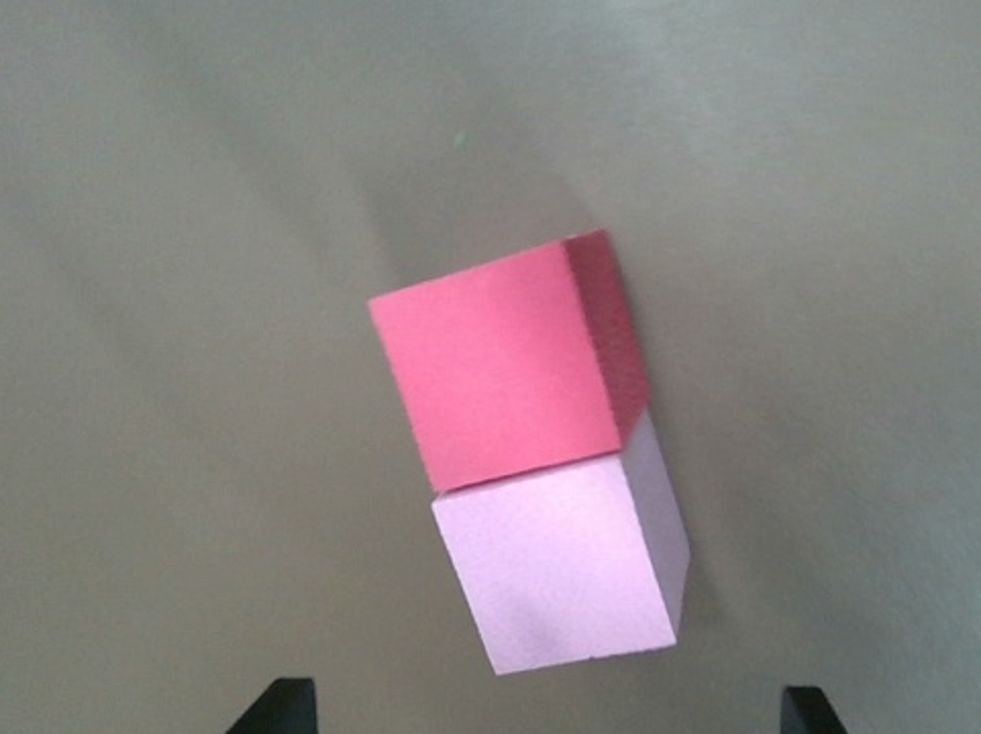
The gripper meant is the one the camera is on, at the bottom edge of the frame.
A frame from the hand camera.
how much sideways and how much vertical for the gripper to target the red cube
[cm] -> 1.8 cm left, 7.5 cm up
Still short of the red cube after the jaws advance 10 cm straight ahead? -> Nope
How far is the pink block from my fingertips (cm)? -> About 7.0 cm
